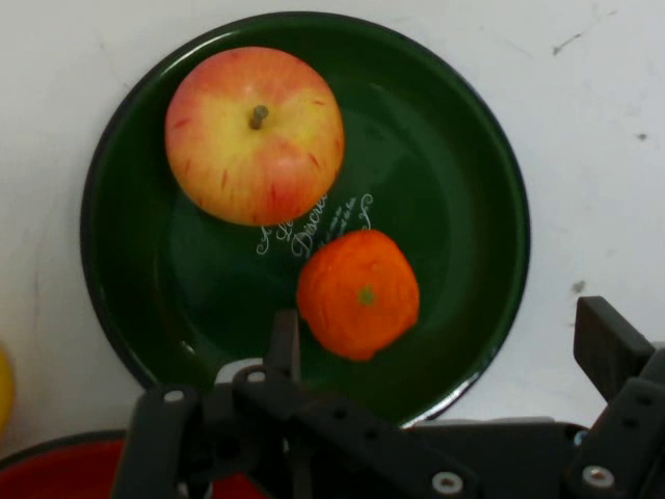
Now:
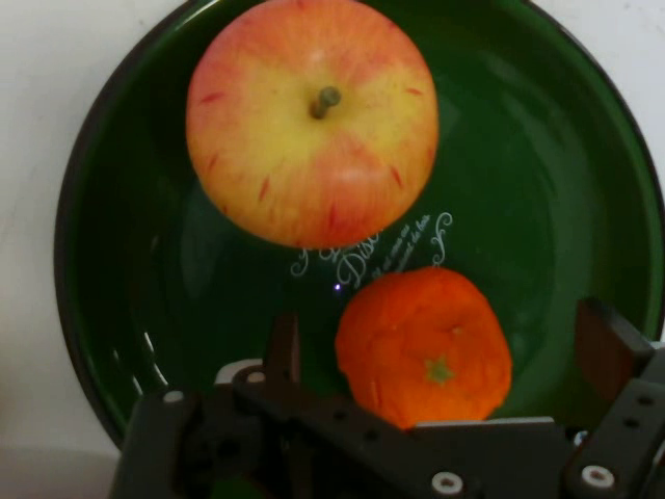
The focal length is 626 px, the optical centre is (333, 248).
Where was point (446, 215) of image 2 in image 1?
[367, 196]
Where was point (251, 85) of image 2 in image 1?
[207, 111]
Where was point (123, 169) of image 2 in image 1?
[124, 188]
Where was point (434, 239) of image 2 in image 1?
[361, 215]
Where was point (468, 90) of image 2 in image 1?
[371, 104]
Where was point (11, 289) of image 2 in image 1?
[49, 289]
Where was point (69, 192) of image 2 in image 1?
[88, 206]
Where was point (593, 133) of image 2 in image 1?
[463, 122]
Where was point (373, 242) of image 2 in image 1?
[315, 222]
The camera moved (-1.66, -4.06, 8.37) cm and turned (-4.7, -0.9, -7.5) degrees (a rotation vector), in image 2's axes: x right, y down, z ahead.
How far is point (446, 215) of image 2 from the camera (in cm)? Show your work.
Match in image 1: (367, 196)
Lens distortion: small
Without the rotation = (367, 196) rotated by (4.7, 0.9, 7.5) degrees = (387, 149)
Parallax in y = 149 - 215 = -66 px
Pixels from centre = 149 - 248 = -99 px
Depth = (focal length * move down - pixels from centre * move ahead) / parallax = (626 * (-4.06) - (-99) * 8.37) / (-66) = (-2541.56 - (-828.63)) / (-66) = -1712.93 / (-66) = 26.0 cm
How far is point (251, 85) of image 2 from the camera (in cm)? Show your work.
Match in image 1: (207, 111)
Lens distortion: small
Without the rotation = (207, 111) rotated by (4.7, 0.9, 7.5) degrees = (237, 42)
Parallax in y = 42 - 85 = -43 px
Pixels from centre = 42 - 248 = -206 px
Depth = (focal length * move down - pixels from centre * move ahead) / parallax = (626 * (-4.06) - (-206) * 8.37) / (-43) = (-2541.56 - (-1724.22)) / (-43) = -817.34 / (-43) = 19.0 cm
